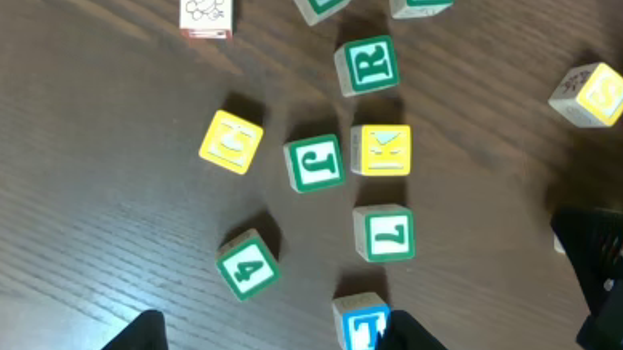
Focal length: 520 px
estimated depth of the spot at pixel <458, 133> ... 0.355 m.
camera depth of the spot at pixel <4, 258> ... 0.315 m.
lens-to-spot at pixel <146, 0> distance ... 0.318 m.
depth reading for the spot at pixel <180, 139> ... 0.327 m.
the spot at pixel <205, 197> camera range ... 0.332 m.
